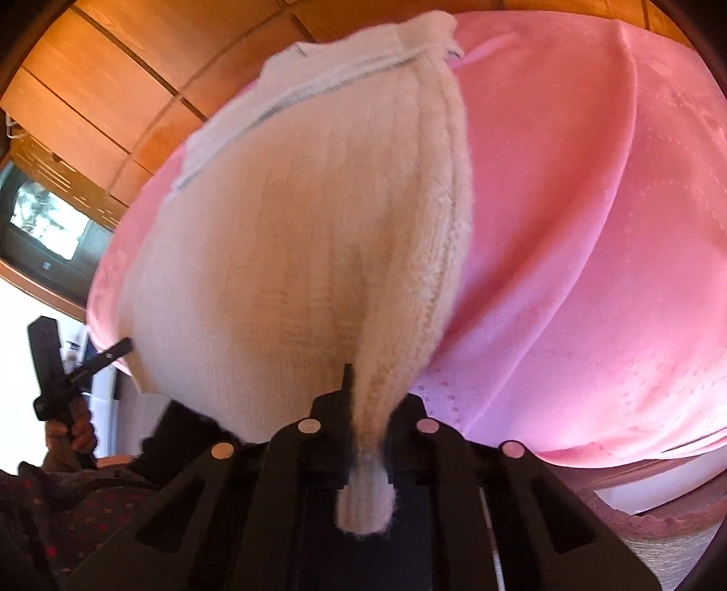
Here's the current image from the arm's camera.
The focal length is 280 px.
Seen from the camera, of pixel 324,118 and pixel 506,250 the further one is pixel 324,118.
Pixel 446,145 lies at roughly 5 inches from the camera.
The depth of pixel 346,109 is 7 inches.
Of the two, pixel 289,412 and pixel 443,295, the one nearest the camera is pixel 443,295.
